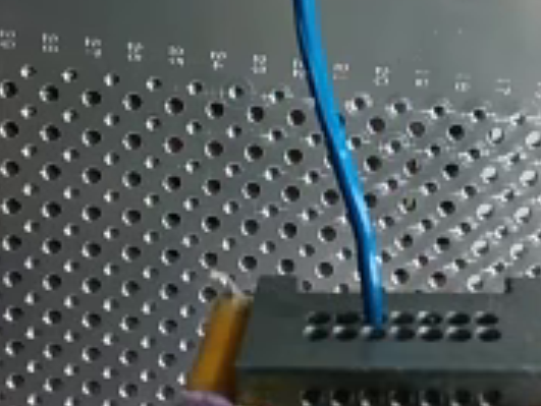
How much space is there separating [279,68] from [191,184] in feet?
0.25

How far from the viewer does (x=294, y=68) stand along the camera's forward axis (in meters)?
0.45

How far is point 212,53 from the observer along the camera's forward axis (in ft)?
1.48

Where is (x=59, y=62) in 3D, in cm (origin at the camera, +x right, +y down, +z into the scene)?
(-10.1, -6.8, 46.2)

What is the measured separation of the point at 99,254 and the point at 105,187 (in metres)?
0.04

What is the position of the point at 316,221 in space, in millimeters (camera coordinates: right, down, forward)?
(23, 9, 472)

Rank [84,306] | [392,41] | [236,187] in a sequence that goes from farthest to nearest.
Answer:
[84,306] → [236,187] → [392,41]

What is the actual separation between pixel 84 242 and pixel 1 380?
95 mm

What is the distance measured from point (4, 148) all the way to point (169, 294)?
0.11 meters

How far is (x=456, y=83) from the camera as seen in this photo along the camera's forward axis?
442 millimetres

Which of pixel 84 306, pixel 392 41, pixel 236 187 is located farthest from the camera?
pixel 84 306

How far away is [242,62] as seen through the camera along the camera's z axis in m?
0.45

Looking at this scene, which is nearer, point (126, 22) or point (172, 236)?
point (126, 22)

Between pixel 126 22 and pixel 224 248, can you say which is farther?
pixel 224 248

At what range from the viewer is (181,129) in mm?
466

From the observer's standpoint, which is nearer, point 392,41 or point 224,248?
point 392,41

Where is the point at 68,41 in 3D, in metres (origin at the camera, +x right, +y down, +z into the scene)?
(-0.096, -0.078, 0.459)

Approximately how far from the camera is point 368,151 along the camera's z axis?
1.502ft

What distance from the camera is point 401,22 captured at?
17.15 inches

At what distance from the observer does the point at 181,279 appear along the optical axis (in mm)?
491

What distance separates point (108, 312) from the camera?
502 mm

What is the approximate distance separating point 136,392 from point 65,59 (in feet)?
0.60

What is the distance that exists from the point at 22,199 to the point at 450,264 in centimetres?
22.0
